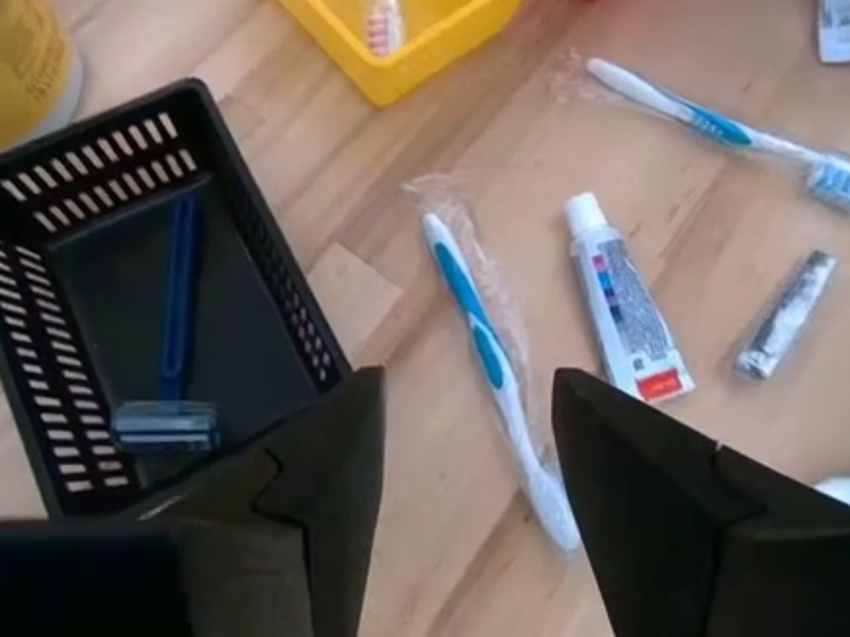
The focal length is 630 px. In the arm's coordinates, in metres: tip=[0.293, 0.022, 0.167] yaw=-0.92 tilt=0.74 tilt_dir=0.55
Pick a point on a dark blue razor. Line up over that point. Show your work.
Dark blue razor: at (169, 333)
Spot straight below the gripper: (406, 489)
Offset right in the picture: about -0.106 m
Offset up in the picture: about 0.064 m
Picture right, in the arm's axes = (cos(yaw), sin(yaw)) = (cos(-0.92), sin(-0.92)) = (0.606, -0.796)
Picture up, in the arm's axes = (-sin(yaw), cos(yaw)) = (0.796, 0.606)
Move = offset right * picture right + offset up * picture up = -0.106 * (0.606, -0.796) + 0.064 * (0.796, 0.606) = (-0.013, 0.123) m
Target = tip + move = (0.293, 0.022) + (-0.013, 0.123) = (0.280, 0.145) m
Length of the move = sqrt((-0.013)^2 + 0.123^2) = 0.124 m
Lined up before moving (within 0.02 m)? 0.124 >= 0.02, so no
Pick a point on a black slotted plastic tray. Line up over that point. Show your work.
Black slotted plastic tray: at (129, 333)
Spot straight below the gripper: (406, 489)
Offset right in the picture: about -0.125 m
Offset up in the picture: about 0.066 m
Picture right, in the arm's axes = (cos(yaw), sin(yaw)) = (cos(-0.92), sin(-0.92)) = (0.606, -0.796)
Picture up, in the arm's axes = (-sin(yaw), cos(yaw)) = (0.796, 0.606)
Move = offset right * picture right + offset up * picture up = -0.125 * (0.606, -0.796) + 0.066 * (0.796, 0.606) = (-0.023, 0.139) m
Target = tip + move = (0.293, 0.022) + (-0.023, 0.139) = (0.270, 0.161) m
Length of the move = sqrt((-0.023)^2 + 0.139^2) = 0.141 m
Lined up before moving (within 0.02 m)? 0.141 >= 0.02, so no
